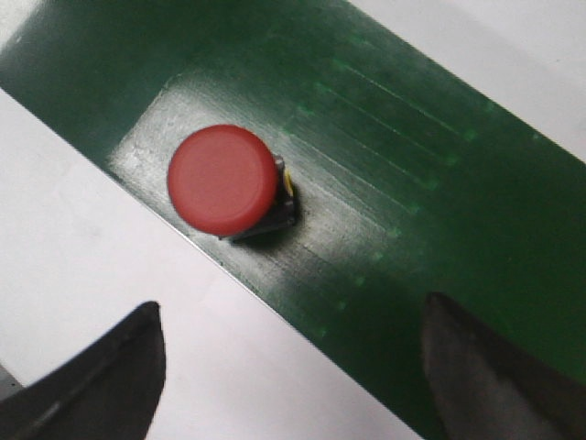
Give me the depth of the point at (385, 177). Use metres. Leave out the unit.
0.221
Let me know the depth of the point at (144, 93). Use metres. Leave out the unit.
0.239
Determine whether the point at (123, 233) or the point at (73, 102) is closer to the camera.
point at (73, 102)
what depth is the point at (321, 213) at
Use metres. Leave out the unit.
0.221
